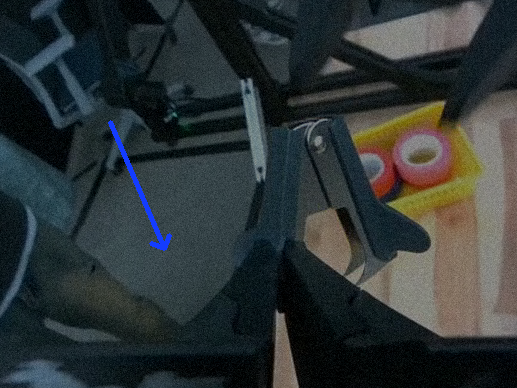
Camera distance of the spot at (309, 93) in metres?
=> 0.63 meters.
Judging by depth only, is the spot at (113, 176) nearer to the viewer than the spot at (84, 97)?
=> No.
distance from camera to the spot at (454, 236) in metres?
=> 0.43 meters.
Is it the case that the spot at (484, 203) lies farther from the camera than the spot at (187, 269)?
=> No.
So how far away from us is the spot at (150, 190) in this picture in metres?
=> 2.07 meters.
